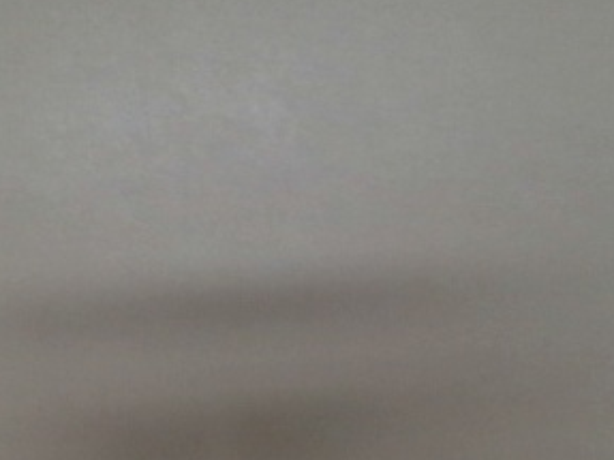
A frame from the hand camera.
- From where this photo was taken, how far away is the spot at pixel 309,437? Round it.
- 0.53 m
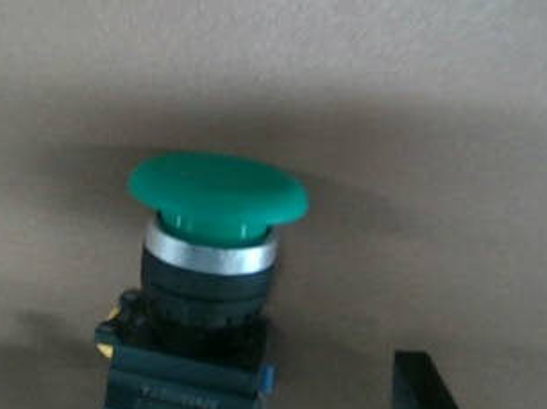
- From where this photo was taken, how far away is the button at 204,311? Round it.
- 0.15 m
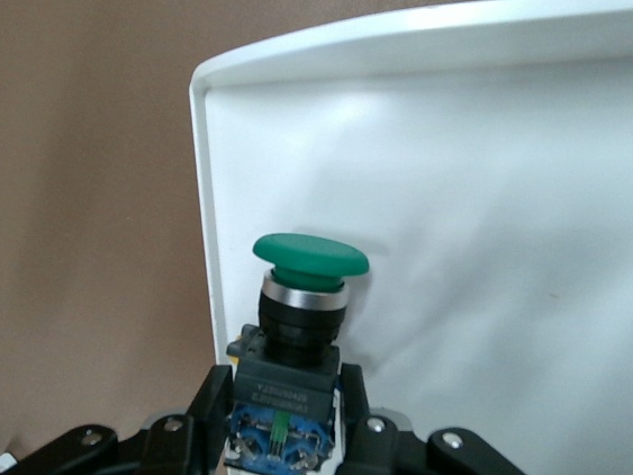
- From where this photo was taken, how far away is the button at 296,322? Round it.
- 0.14 m
